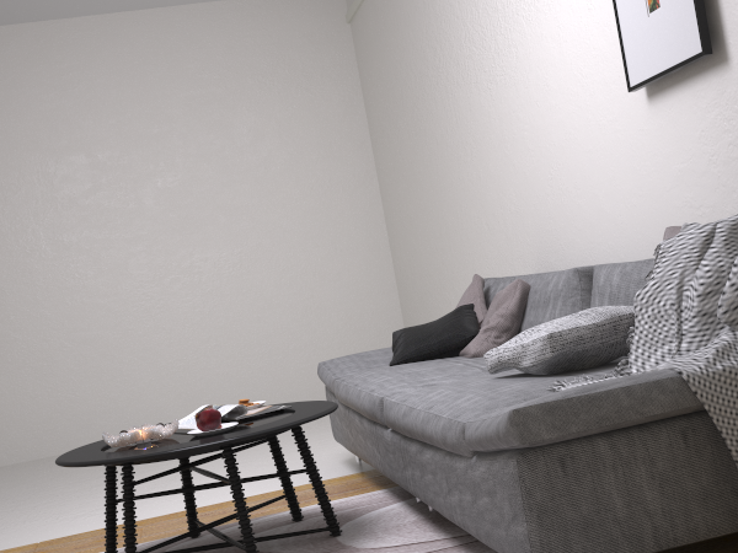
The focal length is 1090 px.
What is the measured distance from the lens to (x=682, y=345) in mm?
2777

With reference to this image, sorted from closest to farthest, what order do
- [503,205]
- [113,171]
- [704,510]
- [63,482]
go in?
[704,510] → [503,205] → [63,482] → [113,171]

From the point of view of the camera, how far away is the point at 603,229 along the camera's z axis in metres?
4.55

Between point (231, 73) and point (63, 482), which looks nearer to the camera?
point (63, 482)

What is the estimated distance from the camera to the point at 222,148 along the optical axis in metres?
8.51

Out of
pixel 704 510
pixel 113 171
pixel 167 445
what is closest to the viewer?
pixel 704 510

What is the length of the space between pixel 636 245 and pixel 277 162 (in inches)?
186

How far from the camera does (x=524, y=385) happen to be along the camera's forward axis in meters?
3.06

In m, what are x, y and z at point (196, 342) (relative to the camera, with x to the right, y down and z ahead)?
(-1.32, 0.51, 8.40)

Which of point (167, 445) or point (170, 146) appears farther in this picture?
point (170, 146)

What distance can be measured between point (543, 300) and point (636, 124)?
0.78m

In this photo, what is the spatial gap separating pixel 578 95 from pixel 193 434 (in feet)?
7.18

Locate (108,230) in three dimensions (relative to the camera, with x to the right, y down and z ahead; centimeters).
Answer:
(-196, -35, 832)

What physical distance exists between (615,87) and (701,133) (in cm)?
66

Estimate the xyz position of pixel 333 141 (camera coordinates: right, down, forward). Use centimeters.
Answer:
(-28, -106, 866)

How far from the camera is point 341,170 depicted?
28.4 feet

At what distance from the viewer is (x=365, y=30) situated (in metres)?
8.23

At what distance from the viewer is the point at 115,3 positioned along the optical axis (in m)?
8.16

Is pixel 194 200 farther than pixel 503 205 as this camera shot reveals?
Yes

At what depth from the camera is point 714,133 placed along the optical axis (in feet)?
11.6

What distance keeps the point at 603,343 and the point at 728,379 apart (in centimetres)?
81

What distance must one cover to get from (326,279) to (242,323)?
74 centimetres

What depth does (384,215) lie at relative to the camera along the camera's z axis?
8.71 metres
